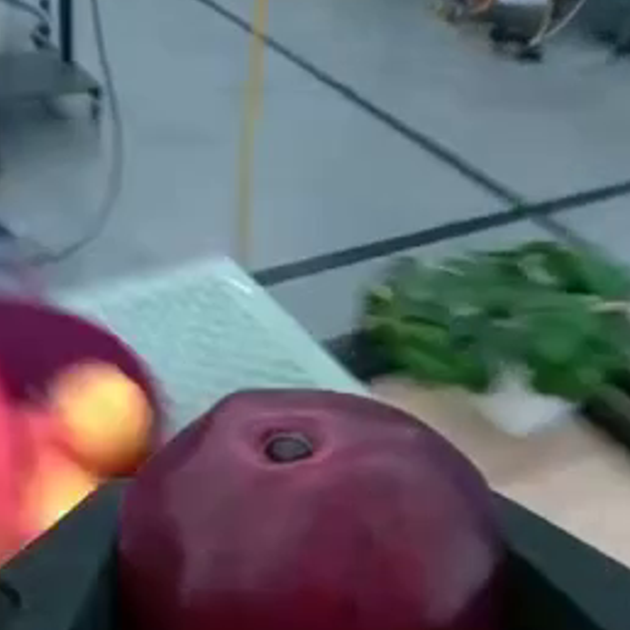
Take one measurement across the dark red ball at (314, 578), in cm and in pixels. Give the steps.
True size ~ 3.8 cm
Edges: (120, 578), (496, 578)
Size in the image = 496 - 120 = 376 px
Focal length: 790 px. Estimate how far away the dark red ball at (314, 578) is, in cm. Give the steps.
Depth = focal length * true size / size in the image = 790 * 3.8 / 376 = 8.0 cm
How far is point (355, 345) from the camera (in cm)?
62.3
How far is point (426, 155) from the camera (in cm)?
291.4
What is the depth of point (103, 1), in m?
3.89
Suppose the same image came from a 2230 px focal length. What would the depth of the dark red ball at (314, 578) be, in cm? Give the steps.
Depth = focal length * true size / size in the image = 2230 * 3.8 / 376 = 22.5 cm
